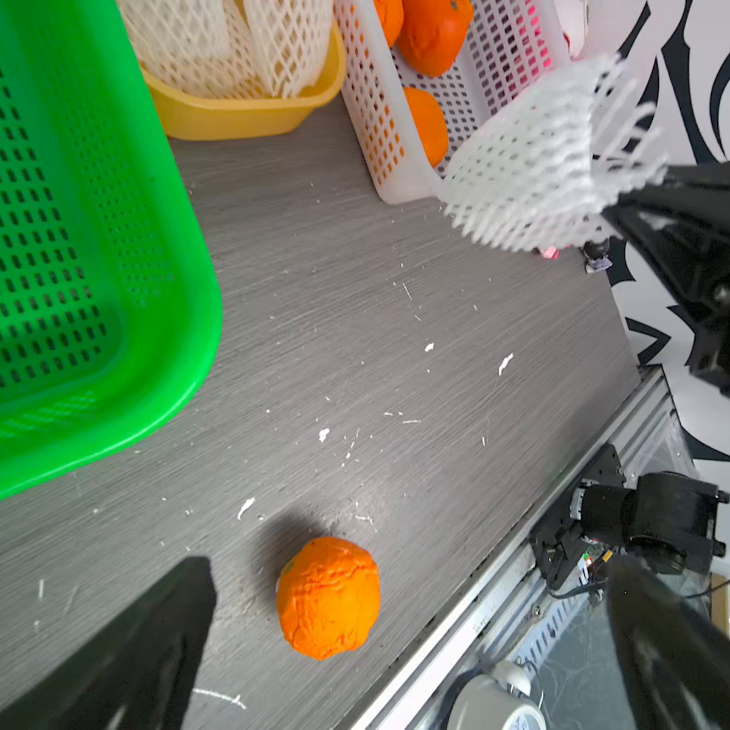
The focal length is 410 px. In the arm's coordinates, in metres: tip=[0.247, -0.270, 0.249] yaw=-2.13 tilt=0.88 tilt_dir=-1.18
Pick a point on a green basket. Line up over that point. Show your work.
Green basket: at (13, 305)
Going straight down, the gripper lands at: (207, 492)
Gap right in the image ~ -0.112 m
Gap up in the image ~ 0.102 m
Image right, in the arm's axes = (cos(yaw), sin(yaw)) = (cos(-2.13), sin(-2.13)) = (-0.531, -0.848)
Image up, in the arm's axes = (-sin(yaw), cos(yaw)) = (0.848, -0.531)
Move = gap right * image right + gap up * image up = -0.112 * (-0.531, -0.848) + 0.102 * (0.848, -0.531) = (0.146, 0.041) m
Goal = tip + move = (0.247, -0.270) + (0.146, 0.041) = (0.393, -0.229) m
Distance to move = sqrt(0.146**2 + 0.041**2) = 0.152 m
Lined up before moving (within 0.02 m)? 0.152 >= 0.02, so no
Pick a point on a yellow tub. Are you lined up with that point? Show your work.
Yellow tub: at (200, 120)
Going straight down, the gripper lands at: (207, 492)
Gap right in the image ~ -0.033 m
Gap up in the image ~ 0.228 m
Image right, in the arm's axes = (cos(yaw), sin(yaw)) = (cos(-2.13), sin(-2.13)) = (-0.531, -0.848)
Image up, in the arm's axes = (-sin(yaw), cos(yaw)) = (0.848, -0.531)
Move = gap right * image right + gap up * image up = -0.033 * (-0.531, -0.848) + 0.228 * (0.848, -0.531) = (0.211, -0.093) m
Goal = tip + move = (0.247, -0.270) + (0.211, -0.093) = (0.458, -0.363) m
Distance to move = sqrt(0.211**2 + (-0.093)**2) = 0.231 m
Lined up (within 0.02 m)? 0.231 >= 0.02, so no
